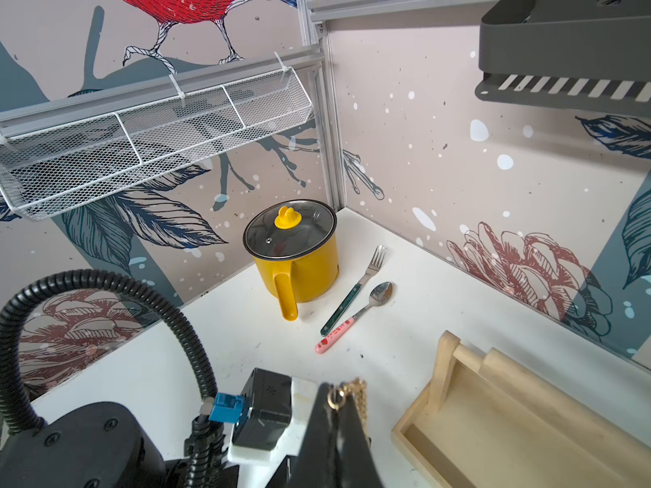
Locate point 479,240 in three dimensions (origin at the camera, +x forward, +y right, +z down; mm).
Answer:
(511, 292, -6)

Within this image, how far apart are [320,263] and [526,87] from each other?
1.151 ft

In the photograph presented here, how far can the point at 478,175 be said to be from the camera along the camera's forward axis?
459 mm

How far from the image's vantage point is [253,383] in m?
0.160

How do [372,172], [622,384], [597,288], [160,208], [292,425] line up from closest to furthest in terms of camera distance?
[292,425] < [622,384] < [597,288] < [160,208] < [372,172]

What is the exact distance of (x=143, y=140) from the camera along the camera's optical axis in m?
0.435

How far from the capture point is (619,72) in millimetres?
180

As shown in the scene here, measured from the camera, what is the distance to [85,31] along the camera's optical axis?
15.24 inches

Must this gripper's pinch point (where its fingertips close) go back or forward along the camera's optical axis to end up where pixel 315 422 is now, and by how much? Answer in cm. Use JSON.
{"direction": "back", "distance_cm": 2.0}

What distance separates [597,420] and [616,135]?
0.342 m

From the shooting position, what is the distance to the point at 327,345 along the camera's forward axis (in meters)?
0.448

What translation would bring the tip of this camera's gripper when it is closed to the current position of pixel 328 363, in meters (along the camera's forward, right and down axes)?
(0.340, 0.002, 0.127)

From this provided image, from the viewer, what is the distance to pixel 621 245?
0.349 meters

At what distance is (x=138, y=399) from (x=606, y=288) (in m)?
0.719

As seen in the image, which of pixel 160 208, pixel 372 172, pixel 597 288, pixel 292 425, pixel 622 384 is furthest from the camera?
pixel 372 172

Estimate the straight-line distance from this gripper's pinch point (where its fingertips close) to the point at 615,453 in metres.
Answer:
0.138

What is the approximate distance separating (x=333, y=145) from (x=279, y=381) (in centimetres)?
61.4

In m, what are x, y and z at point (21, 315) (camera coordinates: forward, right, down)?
(0.126, -0.135, 0.030)

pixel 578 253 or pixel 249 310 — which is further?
pixel 249 310

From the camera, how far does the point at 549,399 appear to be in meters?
0.139

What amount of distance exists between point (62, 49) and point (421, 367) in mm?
657

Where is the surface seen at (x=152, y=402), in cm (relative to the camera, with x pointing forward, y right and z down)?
(43.1, -26.5, 22.8)

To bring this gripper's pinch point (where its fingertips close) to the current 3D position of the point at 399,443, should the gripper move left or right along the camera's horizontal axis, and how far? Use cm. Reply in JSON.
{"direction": "right", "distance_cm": 8.4}

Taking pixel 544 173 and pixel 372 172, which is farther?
pixel 372 172

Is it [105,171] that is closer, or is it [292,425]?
[292,425]

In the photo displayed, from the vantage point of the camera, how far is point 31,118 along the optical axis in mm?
350

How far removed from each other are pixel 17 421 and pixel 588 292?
0.617 m
